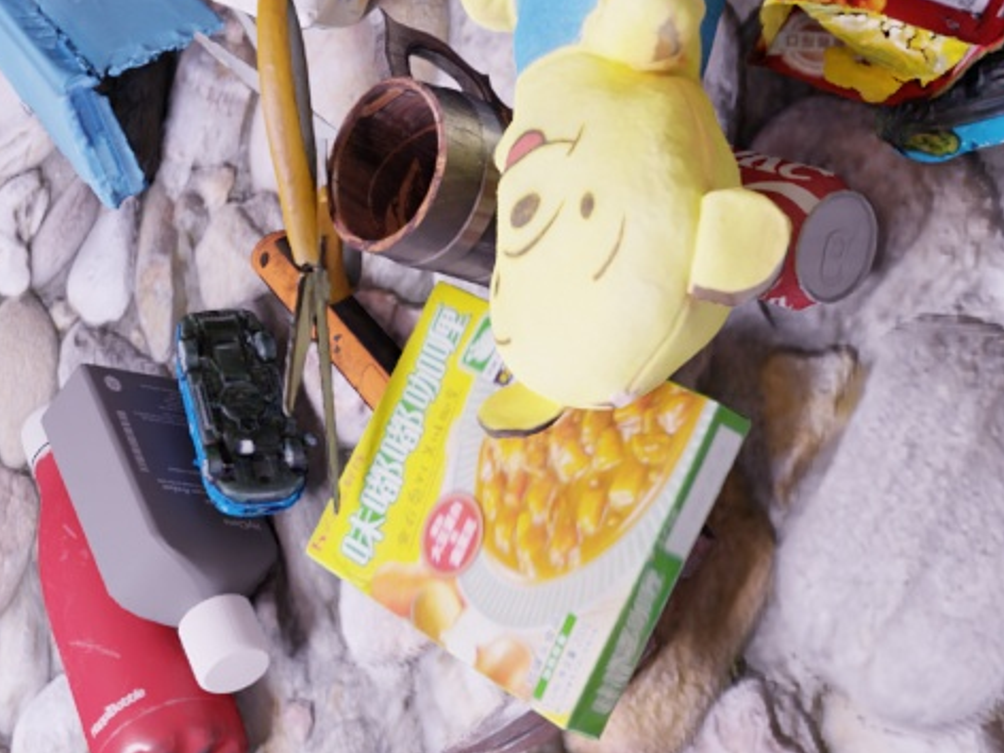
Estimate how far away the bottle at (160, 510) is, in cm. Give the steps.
Edges: (69, 377), (264, 674)
Real size ≈ 17.4 cm
Apparent size = sqrt((264 - 69)^2 + (674 - 377)^2) = 355 px
Focal length ≈ 1950 px
Depth = focal length * real size / apparent size = 1950 * 17.4 / 355 = 95.6 cm
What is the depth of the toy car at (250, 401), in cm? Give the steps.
Edges: (219, 309), (267, 517)
Real size ≈ 10.6 cm
Apparent size = sqrt((267 - 219)^2 + (517 - 309)^2) = 213 px
Depth = focal length * real size / apparent size = 1950 * 10.6 / 213 = 97.0 cm
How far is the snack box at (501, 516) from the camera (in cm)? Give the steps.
Edges: (686, 387), (532, 710)
Real size ≈ 14.2 cm
Apparent size = sqrt((686 - 532)^2 + (710 - 387)^2) = 358 px
Depth = focal length * real size / apparent size = 1950 * 14.2 / 358 = 77.3 cm
